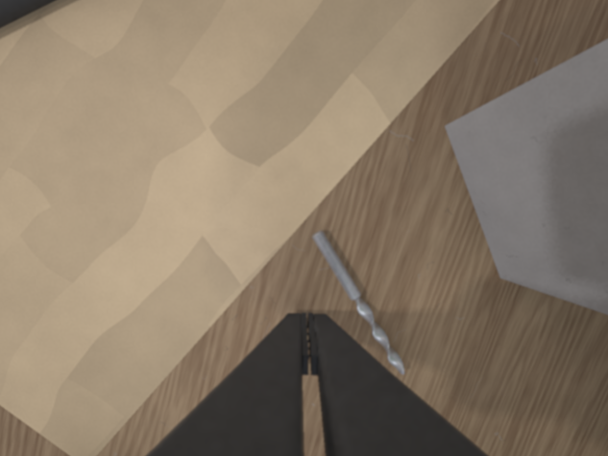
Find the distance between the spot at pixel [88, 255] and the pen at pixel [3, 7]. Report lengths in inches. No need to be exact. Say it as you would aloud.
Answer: Four inches
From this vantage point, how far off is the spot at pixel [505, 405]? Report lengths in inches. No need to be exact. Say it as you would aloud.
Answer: Five inches
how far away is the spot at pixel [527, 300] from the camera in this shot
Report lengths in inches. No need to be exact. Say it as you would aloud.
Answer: Five inches
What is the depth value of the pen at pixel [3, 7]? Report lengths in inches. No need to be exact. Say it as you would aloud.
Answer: Four inches
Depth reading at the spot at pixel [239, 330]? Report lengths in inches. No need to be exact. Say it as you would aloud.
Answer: Five inches
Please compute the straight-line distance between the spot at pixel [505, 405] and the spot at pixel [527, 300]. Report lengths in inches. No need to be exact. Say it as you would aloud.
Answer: Two inches
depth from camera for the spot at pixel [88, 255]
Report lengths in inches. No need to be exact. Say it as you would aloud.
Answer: Five inches
